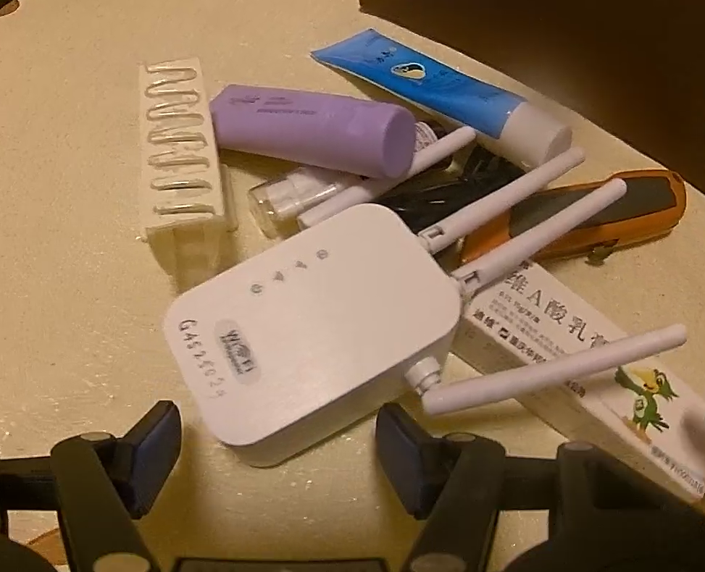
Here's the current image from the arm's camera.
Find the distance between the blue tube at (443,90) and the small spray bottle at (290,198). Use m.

0.09 m

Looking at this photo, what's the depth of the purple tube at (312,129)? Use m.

0.19 m

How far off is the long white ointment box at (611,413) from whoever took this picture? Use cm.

18 cm

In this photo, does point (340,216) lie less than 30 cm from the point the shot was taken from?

yes

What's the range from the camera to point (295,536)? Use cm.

17 cm

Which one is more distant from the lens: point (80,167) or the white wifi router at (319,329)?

point (80,167)

